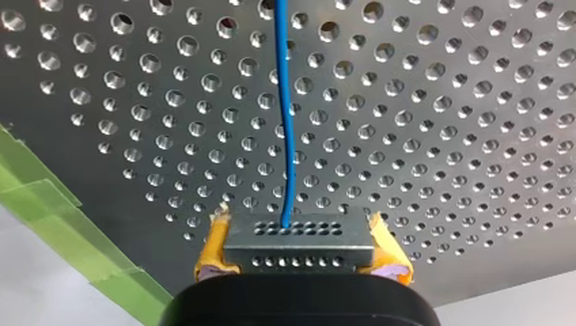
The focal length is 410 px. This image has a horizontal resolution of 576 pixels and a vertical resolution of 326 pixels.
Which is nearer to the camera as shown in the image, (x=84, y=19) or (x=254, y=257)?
(x=254, y=257)

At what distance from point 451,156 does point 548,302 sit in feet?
0.689

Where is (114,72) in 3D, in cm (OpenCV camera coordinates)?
(-8.2, -4.8, 19.2)

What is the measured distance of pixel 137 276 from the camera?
0.294 meters

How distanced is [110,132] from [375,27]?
141mm

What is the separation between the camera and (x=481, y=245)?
291 millimetres

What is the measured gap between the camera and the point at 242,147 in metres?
0.223

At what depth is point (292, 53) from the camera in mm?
189

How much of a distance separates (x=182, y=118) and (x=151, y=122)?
1.6cm

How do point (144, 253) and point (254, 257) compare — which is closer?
point (254, 257)

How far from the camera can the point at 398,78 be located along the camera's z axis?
20.0 centimetres

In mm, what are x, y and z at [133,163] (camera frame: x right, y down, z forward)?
(-86, -6, 226)

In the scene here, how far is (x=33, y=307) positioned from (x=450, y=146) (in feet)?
1.068

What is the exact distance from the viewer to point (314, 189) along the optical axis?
0.247 m

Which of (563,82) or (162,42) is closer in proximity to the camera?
(162,42)

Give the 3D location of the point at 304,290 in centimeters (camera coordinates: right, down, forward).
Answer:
(0.3, 2.3, 8.0)

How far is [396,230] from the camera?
27.5 cm

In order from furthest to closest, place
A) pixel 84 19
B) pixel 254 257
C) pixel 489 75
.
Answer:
pixel 489 75 > pixel 84 19 > pixel 254 257

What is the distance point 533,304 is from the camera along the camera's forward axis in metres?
0.354

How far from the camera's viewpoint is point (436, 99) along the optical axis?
212mm

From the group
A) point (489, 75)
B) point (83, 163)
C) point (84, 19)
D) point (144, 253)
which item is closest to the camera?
point (84, 19)

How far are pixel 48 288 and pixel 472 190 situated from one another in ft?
0.995

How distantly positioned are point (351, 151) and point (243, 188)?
0.067 metres
